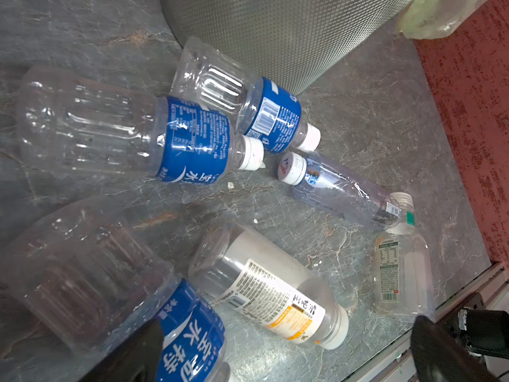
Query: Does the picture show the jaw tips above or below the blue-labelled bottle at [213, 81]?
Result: Below
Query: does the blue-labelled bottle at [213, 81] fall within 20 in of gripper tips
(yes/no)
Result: Yes
